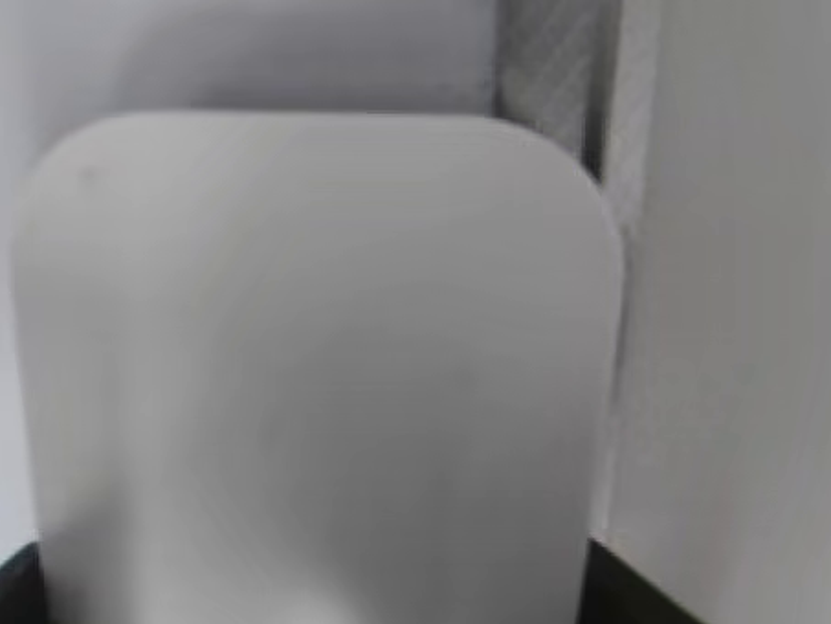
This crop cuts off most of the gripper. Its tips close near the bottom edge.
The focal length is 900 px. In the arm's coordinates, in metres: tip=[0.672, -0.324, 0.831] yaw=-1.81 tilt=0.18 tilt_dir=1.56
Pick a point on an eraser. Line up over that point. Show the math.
Eraser: pixel (318, 478)
Spot straight below the gripper: (303, 596)
Offset right in the picture: about 0.003 m
Offset up in the picture: about 0.025 m
Picture right, in the arm's axes = (cos(yaw), sin(yaw)) = (cos(-1.81), sin(-1.81)) = (-0.237, -0.972)
Picture up, in the arm's axes = (-sin(yaw), cos(yaw)) = (0.972, -0.237)
Move = offset right * picture right + offset up * picture up = 0.003 * (-0.237, -0.972) + 0.025 * (0.972, -0.237) = (0.024, -0.009) m
Goal = tip + move = (0.672, -0.324) + (0.024, -0.009) = (0.696, -0.333) m
Length of the move = sqrt(0.024^2 + (-0.009)^2) = 0.026 m
Lined up already (within 0.02 m)? 0.026 >= 0.02, so no
